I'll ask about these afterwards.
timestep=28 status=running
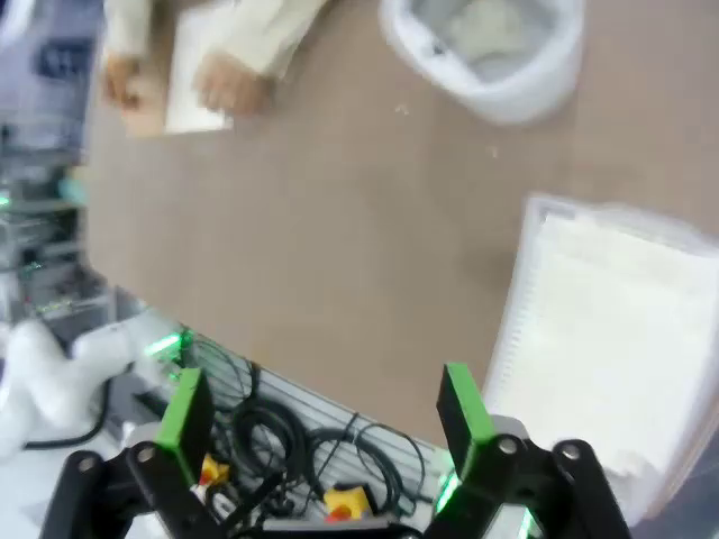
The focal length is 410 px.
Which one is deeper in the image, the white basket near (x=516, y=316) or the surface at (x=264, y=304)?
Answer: surface at (x=264, y=304)
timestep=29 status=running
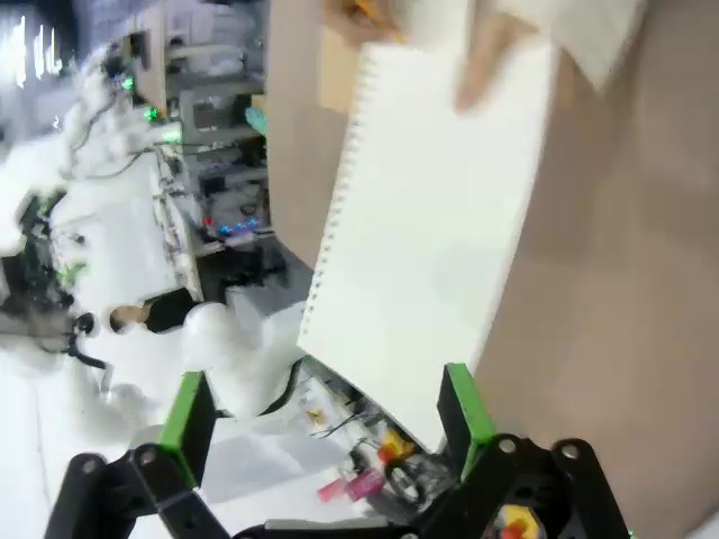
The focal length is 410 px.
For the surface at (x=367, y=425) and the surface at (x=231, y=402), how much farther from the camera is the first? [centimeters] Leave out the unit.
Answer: 35.0
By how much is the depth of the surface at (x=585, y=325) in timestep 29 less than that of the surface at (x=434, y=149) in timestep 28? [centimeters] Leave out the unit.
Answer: 6.9
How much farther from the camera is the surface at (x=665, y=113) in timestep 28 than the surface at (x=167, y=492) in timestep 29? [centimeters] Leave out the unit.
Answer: 21.0
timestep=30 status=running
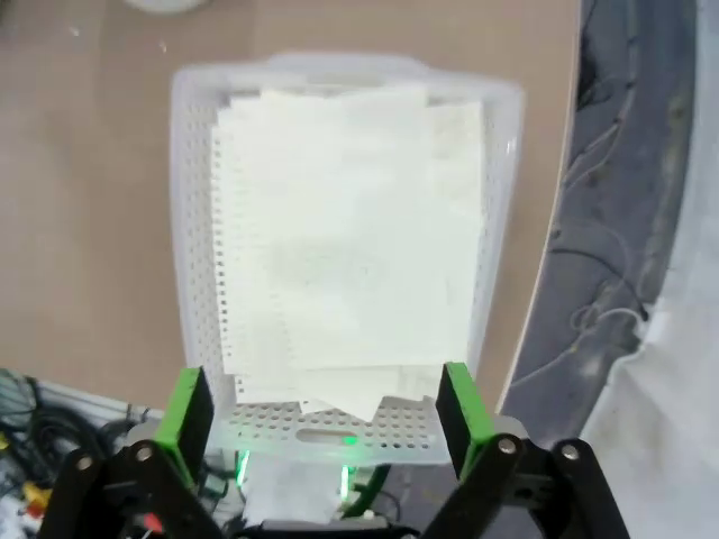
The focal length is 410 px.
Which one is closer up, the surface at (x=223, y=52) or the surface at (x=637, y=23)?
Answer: surface at (x=223, y=52)
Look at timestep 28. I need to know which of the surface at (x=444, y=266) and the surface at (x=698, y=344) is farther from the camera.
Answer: surface at (x=444, y=266)
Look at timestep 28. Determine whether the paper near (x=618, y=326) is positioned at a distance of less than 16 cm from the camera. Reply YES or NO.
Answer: NO.
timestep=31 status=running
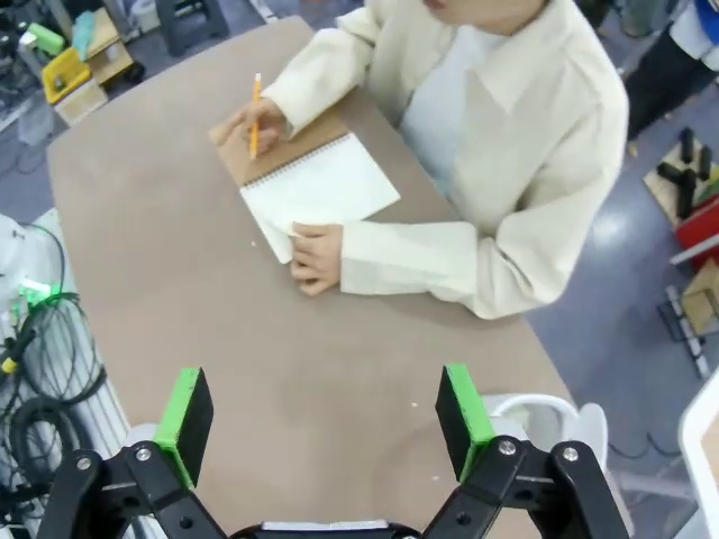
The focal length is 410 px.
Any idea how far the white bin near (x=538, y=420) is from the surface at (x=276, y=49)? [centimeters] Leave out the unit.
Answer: 77.7
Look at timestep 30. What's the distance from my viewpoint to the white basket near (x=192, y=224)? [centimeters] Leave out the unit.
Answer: 26.3
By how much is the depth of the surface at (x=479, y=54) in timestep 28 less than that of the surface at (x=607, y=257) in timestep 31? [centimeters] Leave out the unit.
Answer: 124.4
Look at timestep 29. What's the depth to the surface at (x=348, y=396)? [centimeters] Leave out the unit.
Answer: 107.7
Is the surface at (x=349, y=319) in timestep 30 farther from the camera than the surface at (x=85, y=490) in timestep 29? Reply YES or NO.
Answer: YES.
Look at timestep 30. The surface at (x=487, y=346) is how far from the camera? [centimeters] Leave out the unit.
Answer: 36.1
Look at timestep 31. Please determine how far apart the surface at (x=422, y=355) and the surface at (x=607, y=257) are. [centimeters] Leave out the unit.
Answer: 146.3
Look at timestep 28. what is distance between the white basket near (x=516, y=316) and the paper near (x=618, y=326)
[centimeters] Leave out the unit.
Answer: 10.3
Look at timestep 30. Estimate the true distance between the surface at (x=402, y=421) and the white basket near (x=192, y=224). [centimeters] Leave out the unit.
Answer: 24.3
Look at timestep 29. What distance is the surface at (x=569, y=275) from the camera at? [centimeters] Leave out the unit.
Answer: 34.4
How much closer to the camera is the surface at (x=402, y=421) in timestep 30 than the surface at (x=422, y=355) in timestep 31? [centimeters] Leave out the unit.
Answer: 21.0
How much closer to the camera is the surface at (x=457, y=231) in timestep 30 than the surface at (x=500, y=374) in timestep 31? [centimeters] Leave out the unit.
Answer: 28.6
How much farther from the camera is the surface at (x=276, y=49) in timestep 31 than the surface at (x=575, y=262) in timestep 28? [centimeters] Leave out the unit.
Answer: 35.8
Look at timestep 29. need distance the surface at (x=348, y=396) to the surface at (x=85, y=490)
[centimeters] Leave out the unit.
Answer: 104.1
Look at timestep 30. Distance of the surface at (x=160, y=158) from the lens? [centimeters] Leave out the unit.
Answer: 30.2
